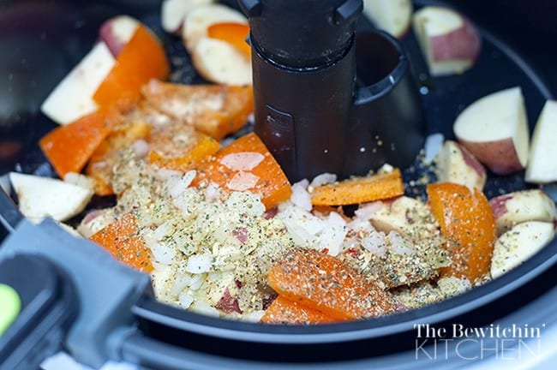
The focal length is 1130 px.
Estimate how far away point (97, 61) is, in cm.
60.4
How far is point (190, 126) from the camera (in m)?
0.563
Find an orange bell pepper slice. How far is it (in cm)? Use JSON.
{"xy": [464, 228], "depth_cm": 50.9}
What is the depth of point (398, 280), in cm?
48.9
